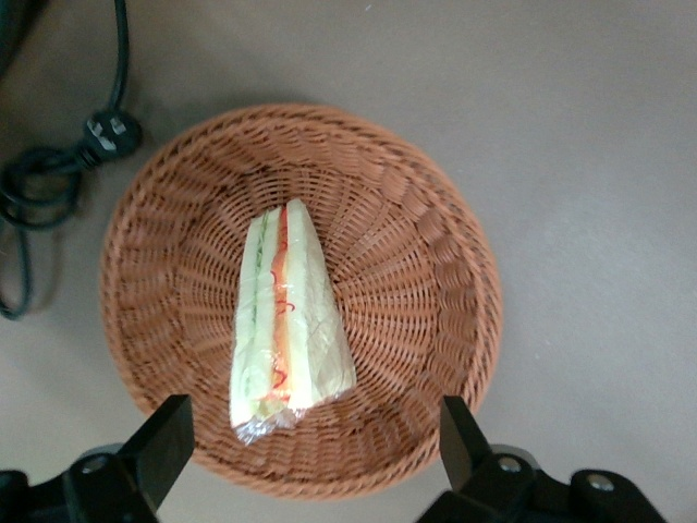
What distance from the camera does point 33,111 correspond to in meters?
0.348

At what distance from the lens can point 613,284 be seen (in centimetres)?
31.7

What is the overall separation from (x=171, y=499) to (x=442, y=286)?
0.342 meters

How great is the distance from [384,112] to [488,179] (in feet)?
0.299

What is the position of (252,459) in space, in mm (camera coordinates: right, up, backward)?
(-82, -159, -348)

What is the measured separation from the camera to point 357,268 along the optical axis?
1.077 feet

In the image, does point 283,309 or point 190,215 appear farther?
point 190,215

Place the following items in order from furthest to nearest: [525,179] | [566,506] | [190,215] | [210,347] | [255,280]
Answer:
[210,347]
[190,215]
[525,179]
[255,280]
[566,506]

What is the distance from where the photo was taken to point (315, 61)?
0.312 m

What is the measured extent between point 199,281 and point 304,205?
0.117 metres

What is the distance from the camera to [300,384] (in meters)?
0.238

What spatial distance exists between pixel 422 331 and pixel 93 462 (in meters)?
0.262

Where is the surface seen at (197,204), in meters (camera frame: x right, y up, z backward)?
(-0.121, 0.049, -0.332)

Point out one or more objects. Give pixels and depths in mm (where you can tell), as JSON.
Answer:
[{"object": "sandwich", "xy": [284, 316], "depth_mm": 260}, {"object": "black cable", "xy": [44, 165]}, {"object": "basket", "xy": [426, 272], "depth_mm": 329}]

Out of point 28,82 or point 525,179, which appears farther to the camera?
point 28,82

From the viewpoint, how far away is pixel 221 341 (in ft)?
1.178

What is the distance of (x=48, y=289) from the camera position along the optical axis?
0.384m

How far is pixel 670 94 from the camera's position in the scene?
28.7 centimetres
